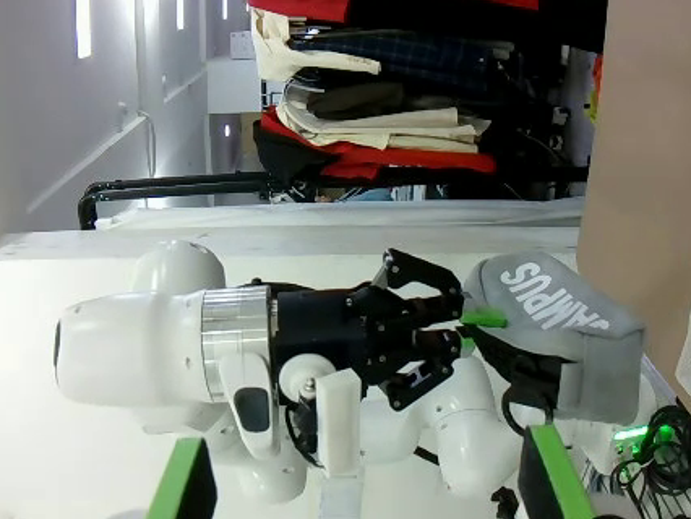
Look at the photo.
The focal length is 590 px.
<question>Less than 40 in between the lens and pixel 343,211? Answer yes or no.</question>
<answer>No.</answer>
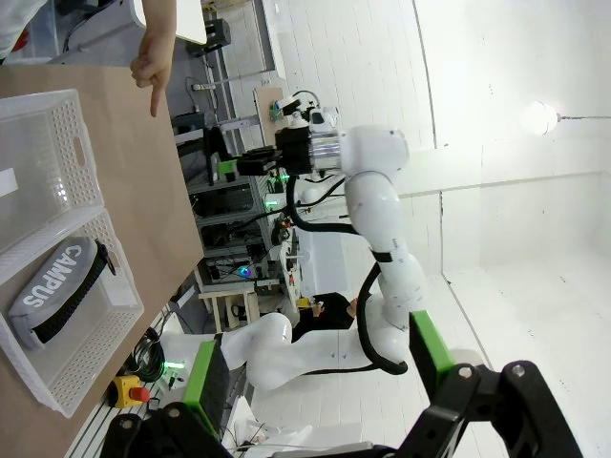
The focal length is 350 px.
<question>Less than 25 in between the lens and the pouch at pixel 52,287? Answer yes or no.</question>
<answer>Yes.</answer>
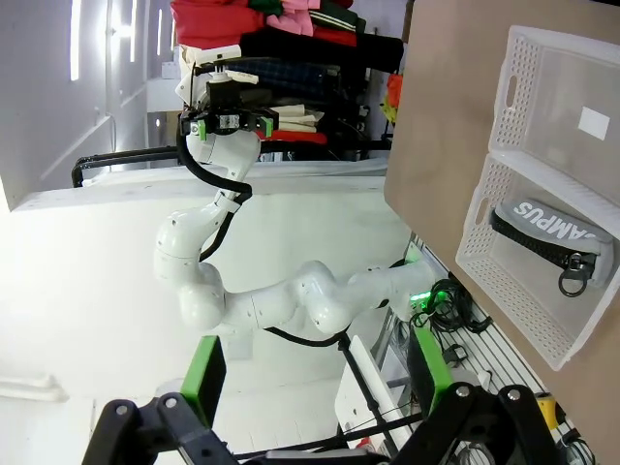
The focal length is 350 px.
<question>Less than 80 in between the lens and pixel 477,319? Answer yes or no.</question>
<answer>Yes.</answer>
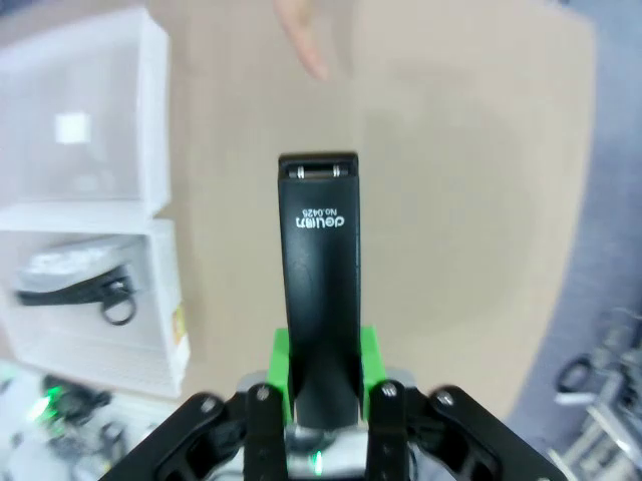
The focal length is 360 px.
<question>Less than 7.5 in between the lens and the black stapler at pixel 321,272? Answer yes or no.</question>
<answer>Yes.</answer>
